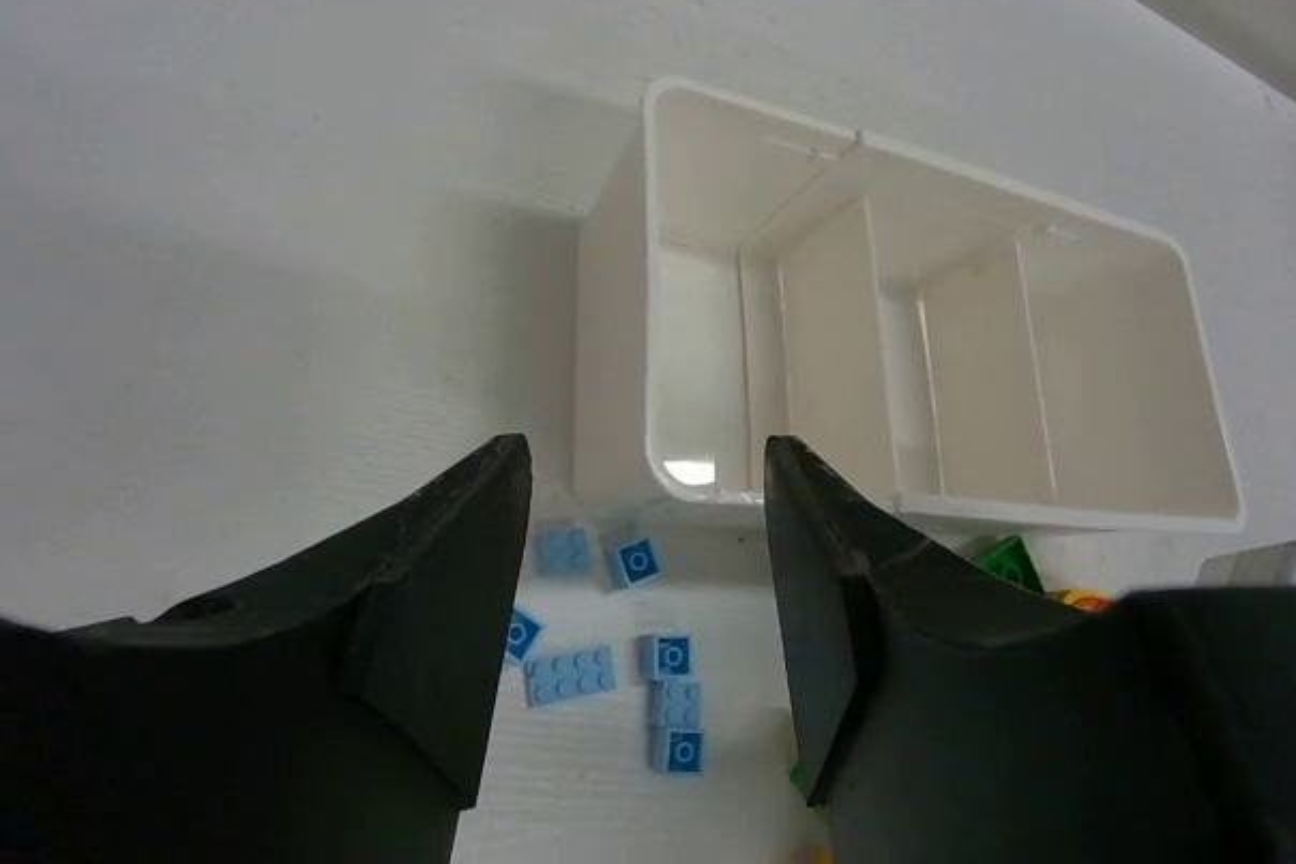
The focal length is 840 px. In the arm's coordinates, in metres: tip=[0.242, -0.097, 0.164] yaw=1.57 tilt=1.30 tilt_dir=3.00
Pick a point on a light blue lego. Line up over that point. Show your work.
Light blue lego: at (666, 654)
Spot straight below the gripper: (453, 568)
Gap right in the image ≈ 0.078 m
Gap up in the image ≈ -0.027 m
Image right, in the arm's axes = (cos(yaw), sin(yaw)) = (cos(1.57), sin(1.57)) = (0.001, 1.000)
Image up, in the arm's axes = (-sin(yaw), cos(yaw)) = (-1.000, 0.001)
Move = gap right * image right + gap up * image up = 0.078 * (0.001, 1.000) + (-0.027) * (-1.000, 0.001) = (0.027, 0.078) m
Target = tip + move = (0.242, -0.097) + (0.027, 0.078) = (0.269, -0.019) m
Length of the move = sqrt(0.027^2 + 0.078^2) = 0.083 m
Already lined up (within 0.02 m)? 0.083 >= 0.02, so no
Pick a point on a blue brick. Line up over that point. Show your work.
Blue brick: at (569, 676)
Spot straight below the gripper: (453, 568)
Gap right in the image ≈ 0.044 m
Gap up in the image ≈ -0.034 m
Image right, in the arm's axes = (cos(yaw), sin(yaw)) = (cos(1.57), sin(1.57)) = (0.001, 1.000)
Image up, in the arm's axes = (-sin(yaw), cos(yaw)) = (-1.000, 0.001)
Move = gap right * image right + gap up * image up = 0.044 * (0.001, 1.000) + (-0.034) * (-1.000, 0.001) = (0.034, 0.044) m
Target = tip + move = (0.242, -0.097) + (0.034, 0.044) = (0.276, -0.053) m
Length of the move = sqrt(0.034^2 + 0.044^2) = 0.056 m
Already lined up (within 0.02 m)? 0.056 >= 0.02, so no
